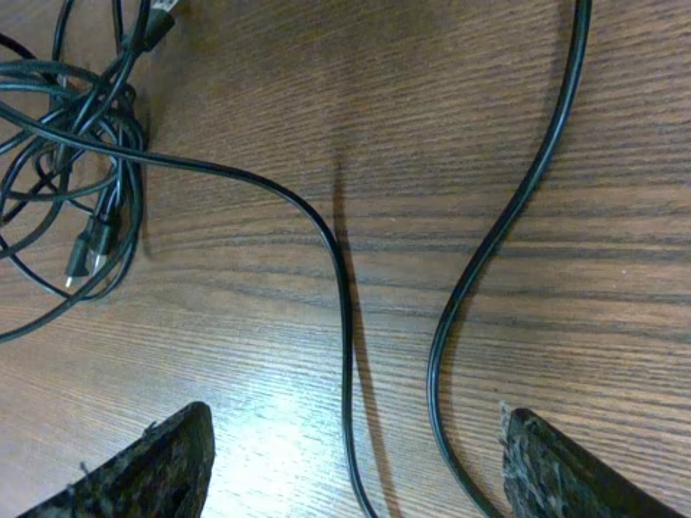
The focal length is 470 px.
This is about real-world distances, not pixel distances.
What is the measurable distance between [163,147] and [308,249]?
99 millimetres

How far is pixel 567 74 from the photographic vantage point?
0.369 ft

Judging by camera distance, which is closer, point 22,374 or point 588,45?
point 588,45

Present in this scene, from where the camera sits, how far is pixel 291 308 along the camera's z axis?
0.179 meters

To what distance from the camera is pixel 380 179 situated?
15.1 cm

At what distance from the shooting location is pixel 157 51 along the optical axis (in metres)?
0.218

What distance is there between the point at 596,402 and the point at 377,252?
0.249 ft

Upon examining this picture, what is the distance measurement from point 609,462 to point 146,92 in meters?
0.236

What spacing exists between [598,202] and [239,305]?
0.139 meters

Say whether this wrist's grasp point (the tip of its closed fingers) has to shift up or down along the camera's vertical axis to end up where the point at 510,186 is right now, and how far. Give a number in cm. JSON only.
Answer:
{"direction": "up", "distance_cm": 5.4}

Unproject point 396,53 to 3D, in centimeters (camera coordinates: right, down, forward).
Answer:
(1.6, -6.4, 14.4)

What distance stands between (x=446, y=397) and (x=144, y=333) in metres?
0.167

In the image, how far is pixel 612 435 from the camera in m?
0.115

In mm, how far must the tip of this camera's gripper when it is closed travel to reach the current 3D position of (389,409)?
64

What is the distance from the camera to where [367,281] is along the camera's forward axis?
15.7 cm

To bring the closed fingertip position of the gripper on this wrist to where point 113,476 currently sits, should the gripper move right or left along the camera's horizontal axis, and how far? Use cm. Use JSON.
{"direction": "left", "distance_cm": 3.5}

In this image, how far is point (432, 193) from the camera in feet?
0.460

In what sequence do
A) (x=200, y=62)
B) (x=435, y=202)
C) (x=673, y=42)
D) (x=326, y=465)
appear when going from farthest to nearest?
(x=200, y=62) → (x=326, y=465) → (x=435, y=202) → (x=673, y=42)

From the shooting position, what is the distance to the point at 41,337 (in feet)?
1.051

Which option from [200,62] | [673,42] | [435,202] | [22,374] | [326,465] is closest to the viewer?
[673,42]

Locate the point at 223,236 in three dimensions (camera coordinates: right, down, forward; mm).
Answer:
(-51, -9, 199)

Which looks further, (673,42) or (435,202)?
(435,202)

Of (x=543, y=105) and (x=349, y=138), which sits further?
(x=349, y=138)

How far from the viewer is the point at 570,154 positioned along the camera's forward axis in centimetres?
11.6

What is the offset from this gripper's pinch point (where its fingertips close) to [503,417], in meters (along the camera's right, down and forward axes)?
(0.042, 0.011, 0.037)

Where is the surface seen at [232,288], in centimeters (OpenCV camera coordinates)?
(-4.7, 1.2, 19.8)

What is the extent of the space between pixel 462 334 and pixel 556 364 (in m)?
0.027
